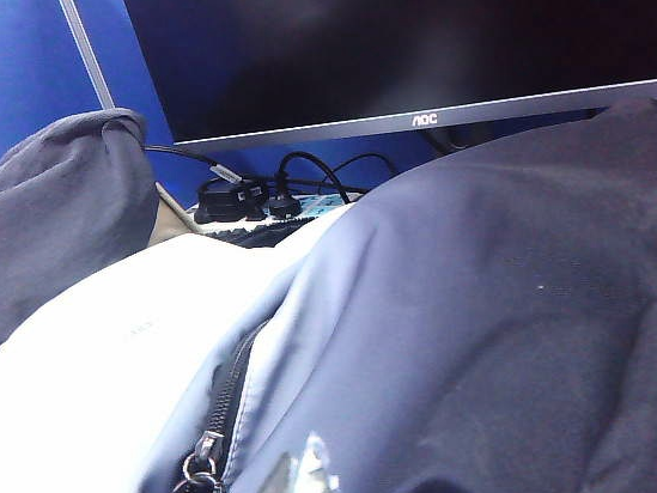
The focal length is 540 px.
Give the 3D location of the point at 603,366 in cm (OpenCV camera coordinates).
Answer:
(7.3, 3.2, 14.3)

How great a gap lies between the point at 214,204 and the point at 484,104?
0.390m

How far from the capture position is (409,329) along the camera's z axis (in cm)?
20.2

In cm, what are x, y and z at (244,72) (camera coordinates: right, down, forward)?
(-8.5, -17.7, 55.9)

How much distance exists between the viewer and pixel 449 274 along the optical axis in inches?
8.35

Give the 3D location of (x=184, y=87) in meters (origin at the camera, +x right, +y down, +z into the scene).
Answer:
(-0.157, -0.174, 0.605)

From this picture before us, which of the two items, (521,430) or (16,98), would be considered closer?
(521,430)

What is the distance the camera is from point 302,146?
70.2 centimetres

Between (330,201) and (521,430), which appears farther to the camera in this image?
(330,201)

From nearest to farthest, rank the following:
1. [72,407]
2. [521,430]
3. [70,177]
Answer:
[521,430], [72,407], [70,177]

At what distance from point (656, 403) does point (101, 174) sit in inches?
17.00

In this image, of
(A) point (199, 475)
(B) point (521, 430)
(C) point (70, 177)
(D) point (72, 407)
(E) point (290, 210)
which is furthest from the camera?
(E) point (290, 210)

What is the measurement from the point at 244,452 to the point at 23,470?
0.401ft

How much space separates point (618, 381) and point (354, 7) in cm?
41.6

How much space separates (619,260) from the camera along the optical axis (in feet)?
0.534

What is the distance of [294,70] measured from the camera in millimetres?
531

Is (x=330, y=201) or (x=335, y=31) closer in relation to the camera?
(x=335, y=31)

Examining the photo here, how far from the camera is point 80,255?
0.438m

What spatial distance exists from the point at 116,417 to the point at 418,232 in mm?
167

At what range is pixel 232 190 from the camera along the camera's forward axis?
2.306 ft

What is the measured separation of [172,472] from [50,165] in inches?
12.59

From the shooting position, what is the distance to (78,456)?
248 mm

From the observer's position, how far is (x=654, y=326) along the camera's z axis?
137mm
